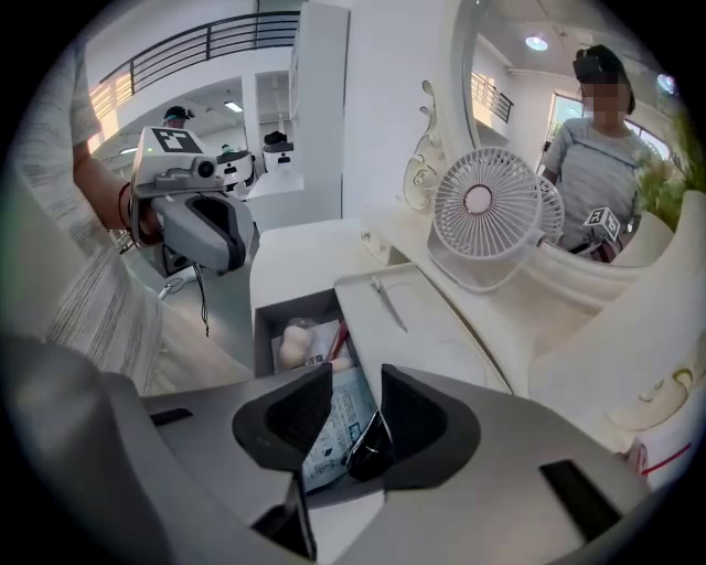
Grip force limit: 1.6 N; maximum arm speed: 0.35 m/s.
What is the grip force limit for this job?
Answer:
1.6 N
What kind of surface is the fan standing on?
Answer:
It is standing on a white dressing table in front of a mirror.
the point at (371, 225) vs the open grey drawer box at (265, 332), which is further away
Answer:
point at (371, 225)
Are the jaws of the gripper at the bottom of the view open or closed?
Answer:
Open
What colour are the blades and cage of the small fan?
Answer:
White
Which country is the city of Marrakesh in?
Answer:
Marrakesh is in Morocco.
